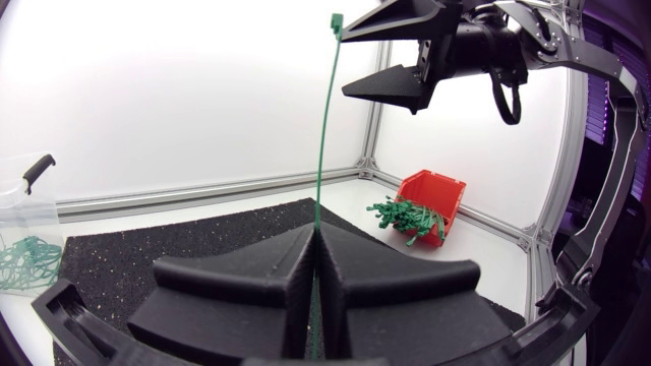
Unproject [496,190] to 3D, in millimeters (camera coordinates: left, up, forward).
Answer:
(-565, -78, 556)

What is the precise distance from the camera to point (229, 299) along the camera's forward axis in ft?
0.12

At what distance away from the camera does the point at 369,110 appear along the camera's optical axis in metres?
0.87

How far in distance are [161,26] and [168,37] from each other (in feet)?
0.10

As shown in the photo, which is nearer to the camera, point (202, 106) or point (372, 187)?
point (202, 106)

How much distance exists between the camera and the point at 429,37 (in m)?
0.14

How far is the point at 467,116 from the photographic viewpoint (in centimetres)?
61.5

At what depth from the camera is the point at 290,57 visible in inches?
23.17

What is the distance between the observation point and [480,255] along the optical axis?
0.42m

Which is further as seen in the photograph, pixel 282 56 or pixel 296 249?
pixel 282 56

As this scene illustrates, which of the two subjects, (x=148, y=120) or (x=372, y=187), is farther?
(x=372, y=187)

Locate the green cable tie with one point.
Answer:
(322, 142)

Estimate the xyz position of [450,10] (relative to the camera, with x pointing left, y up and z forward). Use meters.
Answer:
(-0.101, 0.117, 0.122)

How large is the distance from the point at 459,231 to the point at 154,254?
0.71 m

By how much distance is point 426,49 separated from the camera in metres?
0.17

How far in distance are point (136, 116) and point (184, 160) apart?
0.526 feet

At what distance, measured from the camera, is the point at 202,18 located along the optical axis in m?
0.40

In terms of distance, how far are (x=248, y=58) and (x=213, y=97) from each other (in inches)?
5.18
